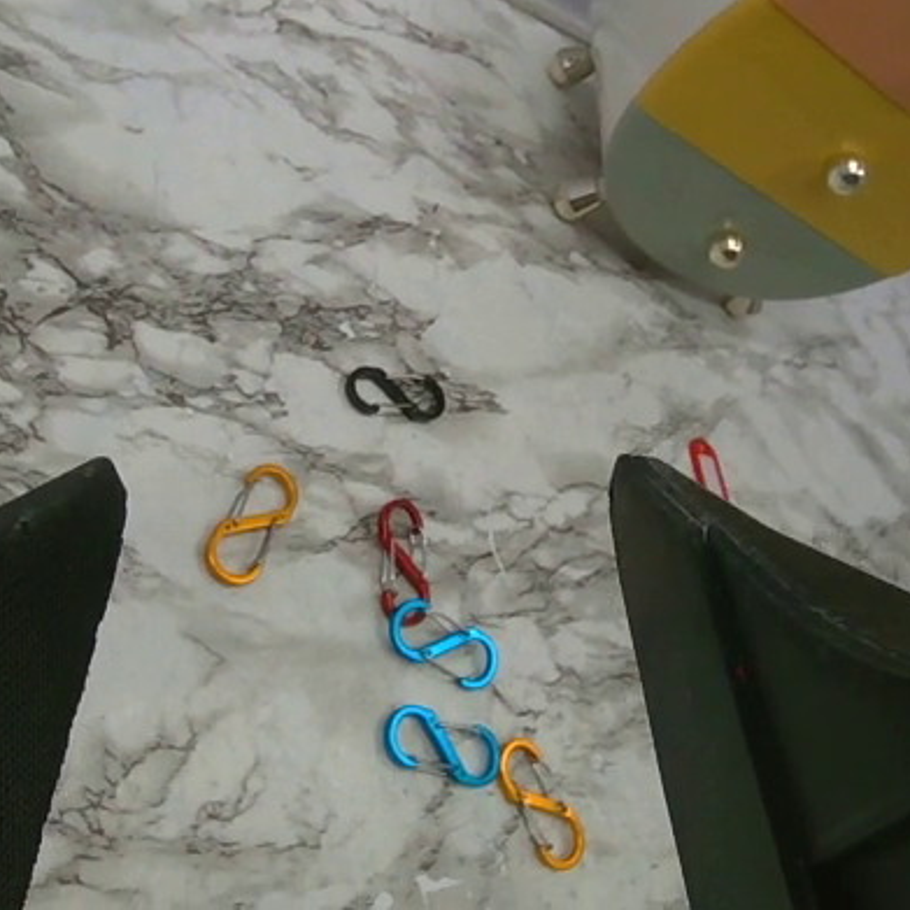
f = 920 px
1. Which sideways direction, left or right, would bring the gripper nearer to the orange S-clip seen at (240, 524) as the camera sees it?
left
2. To reach the blue clip seen at (461, 636) starting at the orange S-clip, which would be the wrong way to move in the image, left or right?
left
3. Trimming the picture strip by strip from its top, does the black clip seen at (406, 403) survive longer than the blue clip seen at (461, 636)?
no
